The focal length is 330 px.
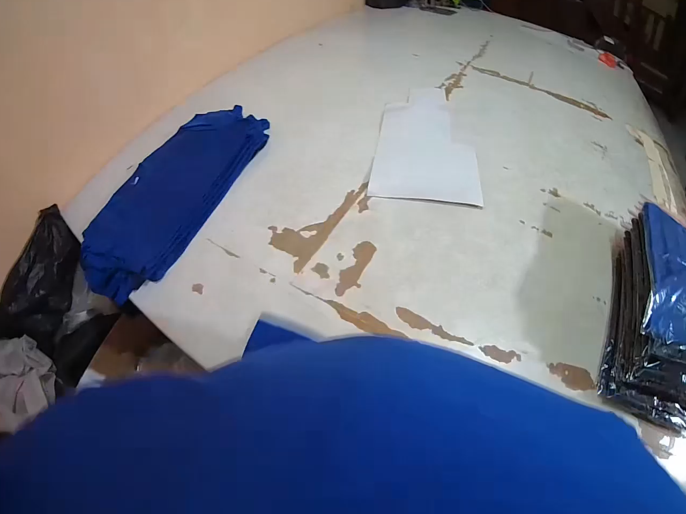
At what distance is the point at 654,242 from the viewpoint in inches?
16.87

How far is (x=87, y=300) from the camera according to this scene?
34.27 inches

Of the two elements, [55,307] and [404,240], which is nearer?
[404,240]

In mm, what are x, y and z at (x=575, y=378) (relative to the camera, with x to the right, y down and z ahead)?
(409, 213, 448)

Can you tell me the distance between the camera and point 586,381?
440 mm

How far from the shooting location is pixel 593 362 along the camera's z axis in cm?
45.8

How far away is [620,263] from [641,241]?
79mm

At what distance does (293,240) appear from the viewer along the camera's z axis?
26.79 inches

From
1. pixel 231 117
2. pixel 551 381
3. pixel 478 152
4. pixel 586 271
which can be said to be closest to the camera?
pixel 551 381

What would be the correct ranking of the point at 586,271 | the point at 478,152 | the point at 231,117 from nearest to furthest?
the point at 586,271 → the point at 478,152 → the point at 231,117

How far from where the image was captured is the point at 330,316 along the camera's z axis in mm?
564

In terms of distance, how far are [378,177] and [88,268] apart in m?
0.745

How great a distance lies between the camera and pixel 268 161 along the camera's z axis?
84.9 cm

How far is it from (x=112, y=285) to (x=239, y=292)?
0.340 metres

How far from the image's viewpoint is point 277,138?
2.978ft

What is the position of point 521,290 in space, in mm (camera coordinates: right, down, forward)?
(342, 63, 567)

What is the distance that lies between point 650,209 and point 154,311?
3.587ft

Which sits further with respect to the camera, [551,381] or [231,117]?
[231,117]

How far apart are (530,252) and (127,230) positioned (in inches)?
35.92

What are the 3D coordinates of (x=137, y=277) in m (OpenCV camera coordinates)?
(-0.456, 0.042, 0.632)

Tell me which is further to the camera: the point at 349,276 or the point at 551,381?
the point at 349,276

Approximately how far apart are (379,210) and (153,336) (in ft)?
2.504

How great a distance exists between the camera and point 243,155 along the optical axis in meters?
0.816
